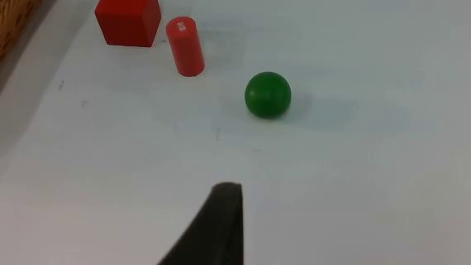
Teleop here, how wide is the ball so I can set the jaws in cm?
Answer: 4.1 cm
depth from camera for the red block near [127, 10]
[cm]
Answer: 49.9 cm
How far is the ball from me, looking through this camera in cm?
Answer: 44.4 cm
